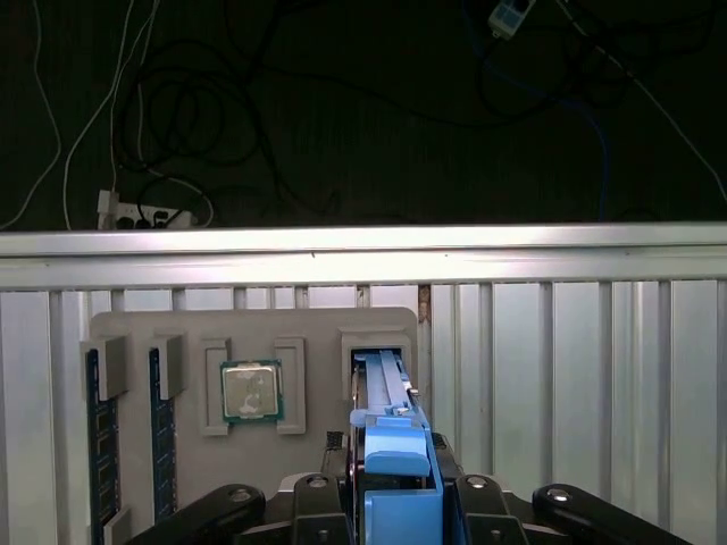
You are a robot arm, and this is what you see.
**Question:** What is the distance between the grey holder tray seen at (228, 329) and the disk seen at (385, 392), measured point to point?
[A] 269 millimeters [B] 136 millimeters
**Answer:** [B]

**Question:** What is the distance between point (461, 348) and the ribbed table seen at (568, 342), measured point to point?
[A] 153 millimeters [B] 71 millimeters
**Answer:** [B]

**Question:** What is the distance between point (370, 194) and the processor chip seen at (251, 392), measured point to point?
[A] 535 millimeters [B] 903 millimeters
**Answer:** [B]

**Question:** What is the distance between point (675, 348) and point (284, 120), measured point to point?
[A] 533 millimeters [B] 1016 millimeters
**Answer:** [B]

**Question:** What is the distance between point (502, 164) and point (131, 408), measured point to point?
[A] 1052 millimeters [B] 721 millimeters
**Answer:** [A]

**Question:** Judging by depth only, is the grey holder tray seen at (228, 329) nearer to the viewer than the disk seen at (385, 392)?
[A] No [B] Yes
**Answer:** [A]

